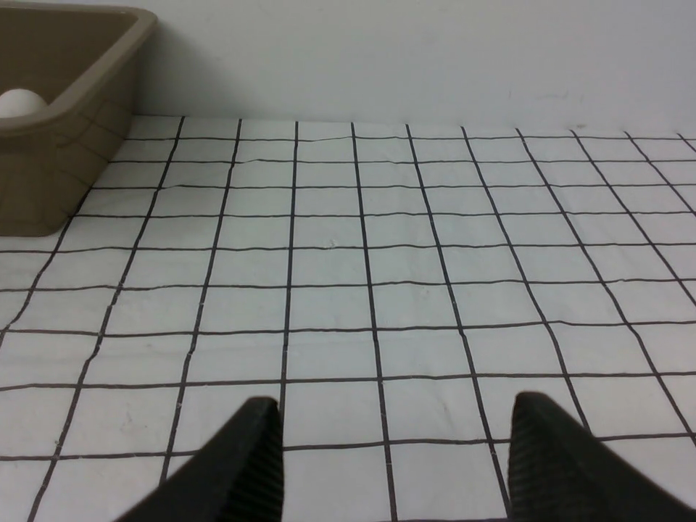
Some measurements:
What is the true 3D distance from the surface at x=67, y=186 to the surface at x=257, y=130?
Around 18.0 cm

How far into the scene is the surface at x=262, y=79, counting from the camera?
Around 55.7 cm

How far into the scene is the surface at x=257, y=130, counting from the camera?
Around 56.0 cm

